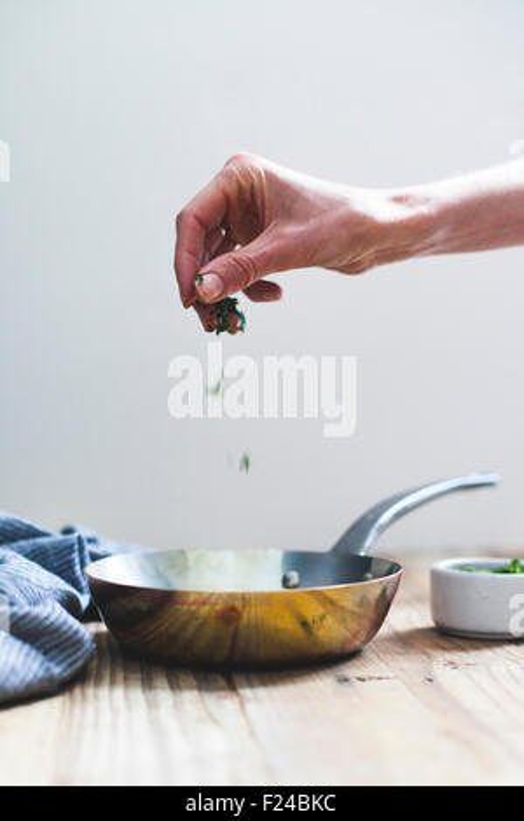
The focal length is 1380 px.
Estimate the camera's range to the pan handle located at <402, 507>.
98.6 centimetres
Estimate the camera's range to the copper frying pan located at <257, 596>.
78.8 centimetres
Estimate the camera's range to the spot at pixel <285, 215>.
94.6 centimetres
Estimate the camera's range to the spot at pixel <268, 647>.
80.5 centimetres
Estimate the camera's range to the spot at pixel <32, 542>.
99.9 centimetres
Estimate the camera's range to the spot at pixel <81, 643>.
81.4 centimetres
